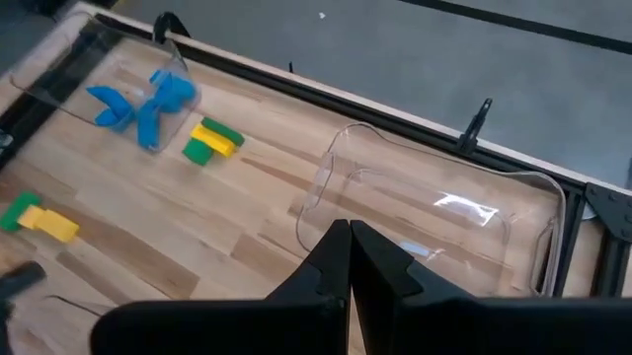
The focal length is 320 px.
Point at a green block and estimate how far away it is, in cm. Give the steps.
Position in the image: (211, 124)
Opposite edges: (202, 118), (243, 142)
Apparent size = sqrt((243 - 202)^2 + (142 - 118)^2) = 48 px
True size: about 8.1 cm
Distance from the camera = focal length * true size / apparent size = 320 * 8.1 / 48 = 54.0 cm
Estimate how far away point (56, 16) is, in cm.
216.7
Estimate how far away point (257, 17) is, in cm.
193.9
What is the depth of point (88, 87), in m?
0.630
